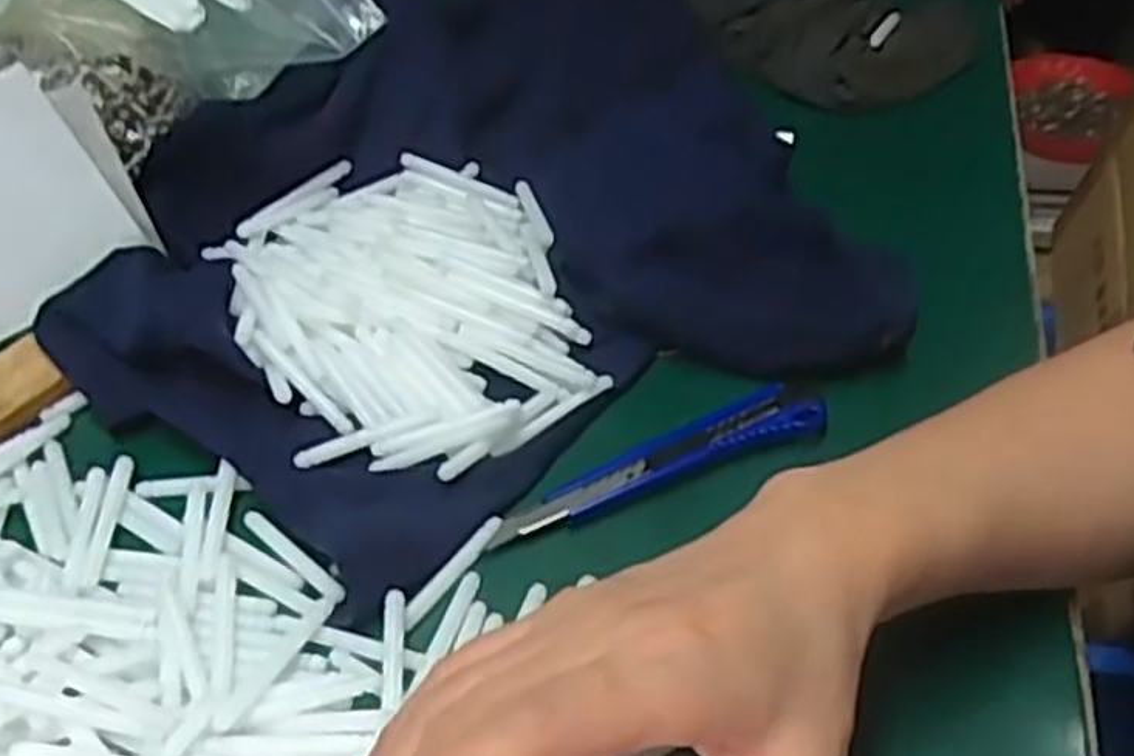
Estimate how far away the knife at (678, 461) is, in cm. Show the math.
Edges: (500, 525), (826, 409)
Physical size across the line of sight: about 13.1 cm
Apparent size = sqrt((826 - 500)^2 + (525 - 409)^2) = 346 px
Focal length: about 1090 px
Depth = focal length * physical size / apparent size = 1090 * 13.1 / 346 = 41.3 cm
